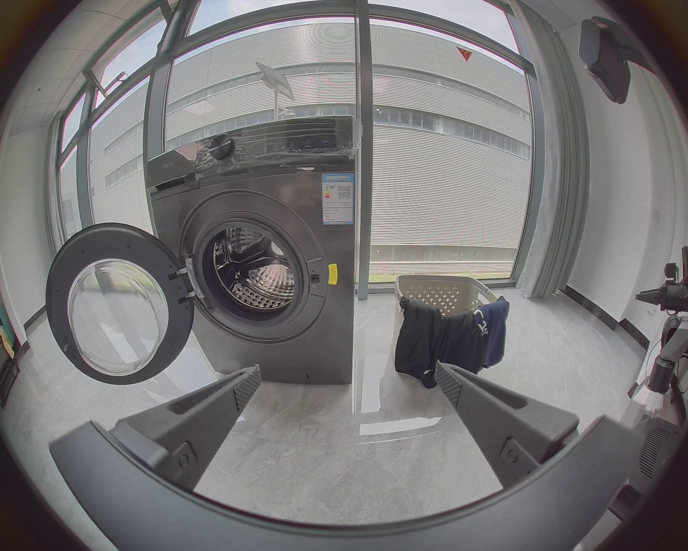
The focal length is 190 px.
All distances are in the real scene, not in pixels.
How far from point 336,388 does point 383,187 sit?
3.643 ft

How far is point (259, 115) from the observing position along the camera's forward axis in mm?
856

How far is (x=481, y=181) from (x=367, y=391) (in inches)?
58.65

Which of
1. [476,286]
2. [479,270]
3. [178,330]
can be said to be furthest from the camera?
[479,270]

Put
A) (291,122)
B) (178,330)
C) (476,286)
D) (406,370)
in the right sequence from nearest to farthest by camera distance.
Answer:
(291,122), (178,330), (406,370), (476,286)

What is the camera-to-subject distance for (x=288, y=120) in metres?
0.314

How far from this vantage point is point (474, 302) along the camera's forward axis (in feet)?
2.298

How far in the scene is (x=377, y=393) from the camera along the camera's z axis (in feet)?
2.068

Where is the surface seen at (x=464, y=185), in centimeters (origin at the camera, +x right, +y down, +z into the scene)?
(84.2, -62.1, 107.1)

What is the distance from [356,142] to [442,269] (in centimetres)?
129.9

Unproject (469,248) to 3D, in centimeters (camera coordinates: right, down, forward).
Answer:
(100.3, -21.3, 129.8)

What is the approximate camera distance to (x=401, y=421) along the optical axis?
0.519 m

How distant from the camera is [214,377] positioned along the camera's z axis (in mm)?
644

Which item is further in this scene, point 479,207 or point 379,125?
point 479,207

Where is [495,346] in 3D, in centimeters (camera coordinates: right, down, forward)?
(52.8, 24.9, 51.2)

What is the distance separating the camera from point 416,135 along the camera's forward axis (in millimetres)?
929

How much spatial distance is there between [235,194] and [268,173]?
0.324ft

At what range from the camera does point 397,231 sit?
3.983ft

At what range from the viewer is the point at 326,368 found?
60.8 centimetres

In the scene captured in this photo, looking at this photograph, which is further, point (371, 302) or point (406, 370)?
point (371, 302)

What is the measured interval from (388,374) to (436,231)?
1.008 meters

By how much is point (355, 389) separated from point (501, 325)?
1.903 feet

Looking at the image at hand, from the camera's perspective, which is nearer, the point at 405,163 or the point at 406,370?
the point at 406,370
